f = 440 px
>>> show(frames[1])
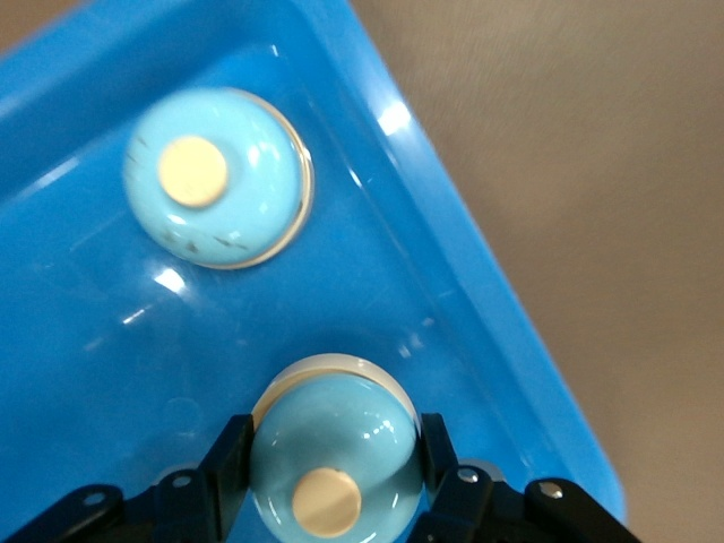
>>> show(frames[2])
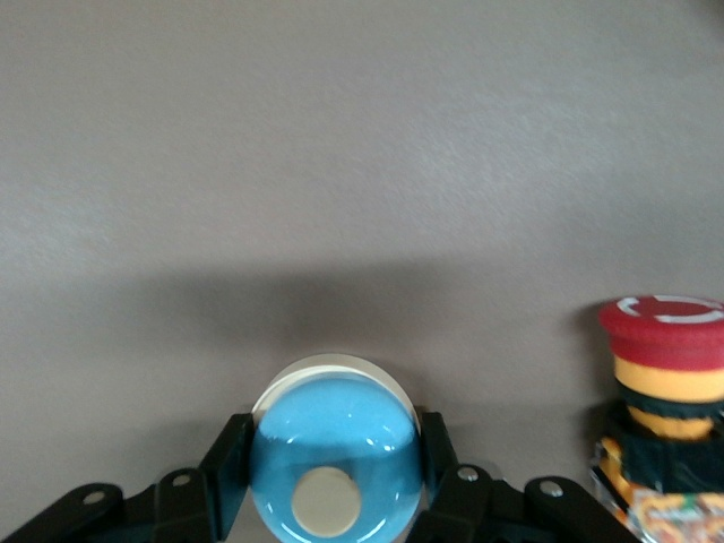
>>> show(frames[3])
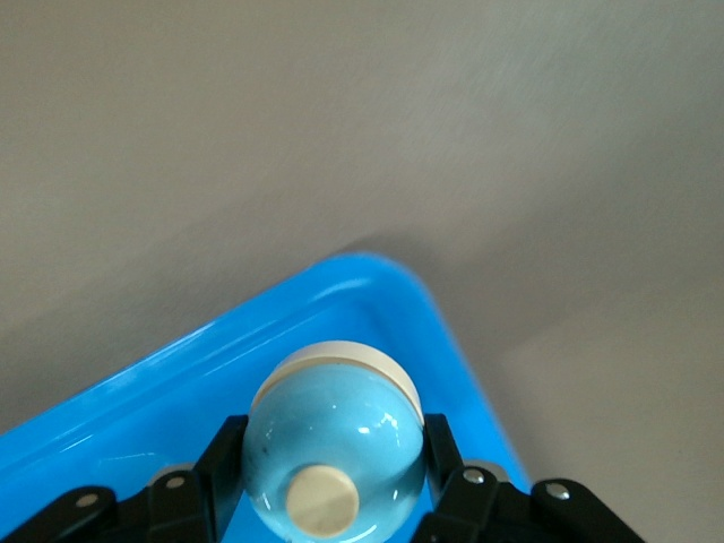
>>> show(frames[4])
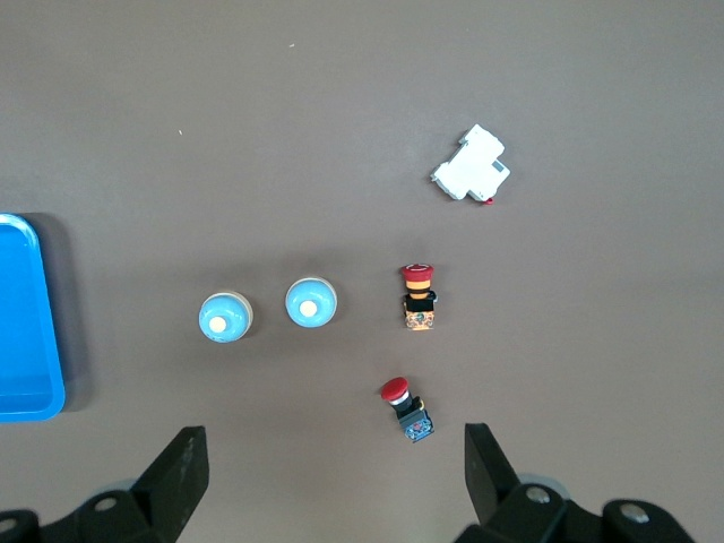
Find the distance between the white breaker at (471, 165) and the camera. 49.5 cm
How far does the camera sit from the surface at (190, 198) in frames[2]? 15.3 cm
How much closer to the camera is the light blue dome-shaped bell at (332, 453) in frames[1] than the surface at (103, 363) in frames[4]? 44.7 cm
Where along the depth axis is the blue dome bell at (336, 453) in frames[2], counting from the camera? 12.5 cm
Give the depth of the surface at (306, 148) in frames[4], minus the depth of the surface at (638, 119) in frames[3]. 31.7 cm
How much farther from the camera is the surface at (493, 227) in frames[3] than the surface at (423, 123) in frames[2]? 7.0 cm
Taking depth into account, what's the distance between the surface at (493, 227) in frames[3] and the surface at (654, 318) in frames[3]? 9.6 cm
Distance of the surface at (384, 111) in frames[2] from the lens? 14.6 cm
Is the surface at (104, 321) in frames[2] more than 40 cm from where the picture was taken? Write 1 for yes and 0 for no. 0
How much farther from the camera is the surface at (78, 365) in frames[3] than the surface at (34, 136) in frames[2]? 7.0 cm
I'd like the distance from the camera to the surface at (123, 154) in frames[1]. 16.9 cm
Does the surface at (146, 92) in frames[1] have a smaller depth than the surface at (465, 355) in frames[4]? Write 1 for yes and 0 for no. 1
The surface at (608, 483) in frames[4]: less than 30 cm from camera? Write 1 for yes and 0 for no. 0
